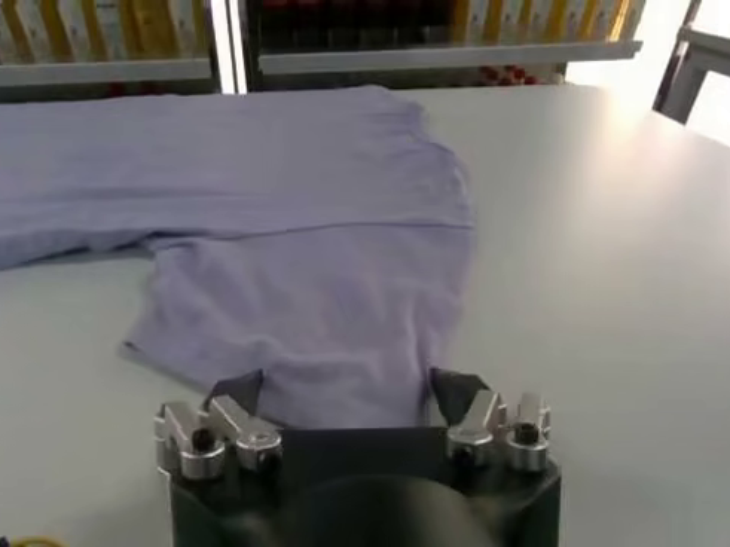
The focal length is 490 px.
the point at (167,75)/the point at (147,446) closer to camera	the point at (147,446)
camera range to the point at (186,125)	47.8 centimetres
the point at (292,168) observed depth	41.1 centimetres
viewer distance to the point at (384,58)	106.9 centimetres
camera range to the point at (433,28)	108.3 centimetres
